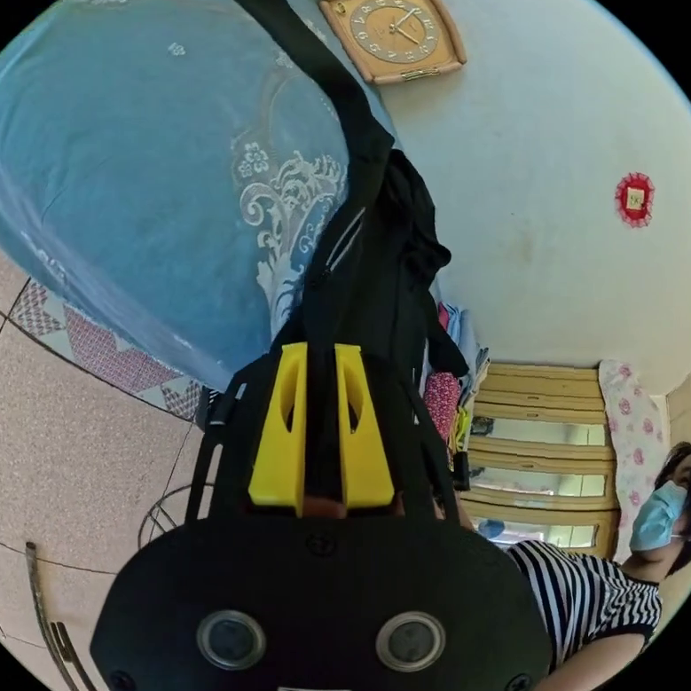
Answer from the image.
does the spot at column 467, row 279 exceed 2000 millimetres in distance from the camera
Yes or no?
No
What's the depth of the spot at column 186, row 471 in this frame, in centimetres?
81.0 centimetres
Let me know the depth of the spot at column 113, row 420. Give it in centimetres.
57.4 centimetres
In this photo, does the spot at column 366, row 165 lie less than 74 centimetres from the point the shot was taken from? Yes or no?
Yes
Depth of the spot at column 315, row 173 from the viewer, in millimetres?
406 millimetres
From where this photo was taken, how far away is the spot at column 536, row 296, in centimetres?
149.9 centimetres
